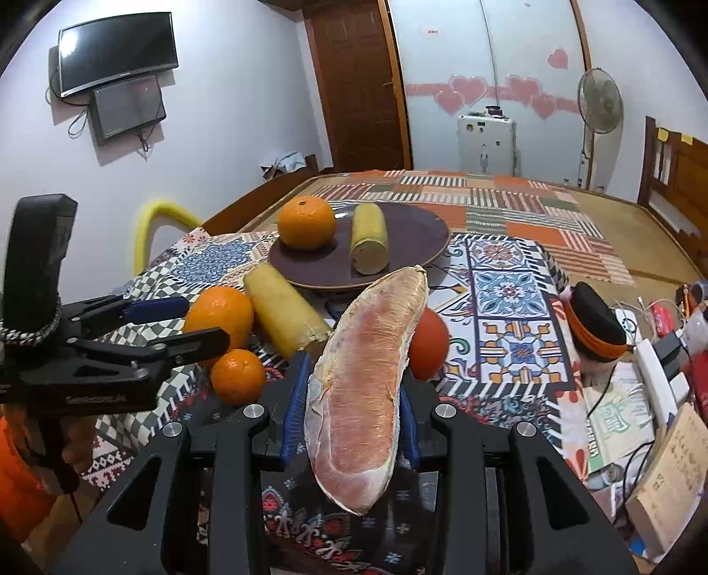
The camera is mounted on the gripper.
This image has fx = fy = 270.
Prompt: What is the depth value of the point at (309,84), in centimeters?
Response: 223.4

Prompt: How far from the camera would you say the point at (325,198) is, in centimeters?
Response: 107.3

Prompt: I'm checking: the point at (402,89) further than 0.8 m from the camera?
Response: Yes

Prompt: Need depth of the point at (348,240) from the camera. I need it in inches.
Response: 12.5

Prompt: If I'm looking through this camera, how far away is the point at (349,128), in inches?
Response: 96.6

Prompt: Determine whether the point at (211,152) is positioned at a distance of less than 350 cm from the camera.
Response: Yes

